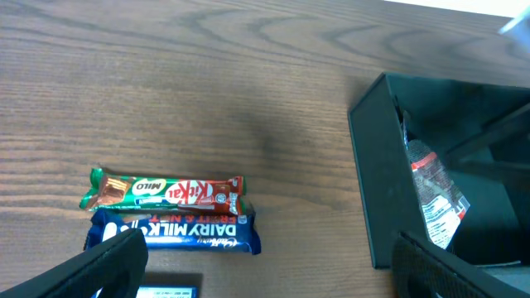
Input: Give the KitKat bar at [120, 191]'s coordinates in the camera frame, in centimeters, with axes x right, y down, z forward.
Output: (-12.6, 3.7, 23.0)
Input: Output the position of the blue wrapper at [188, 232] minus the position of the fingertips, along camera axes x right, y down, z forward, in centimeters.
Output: (-6.6, 3.7, 13.3)
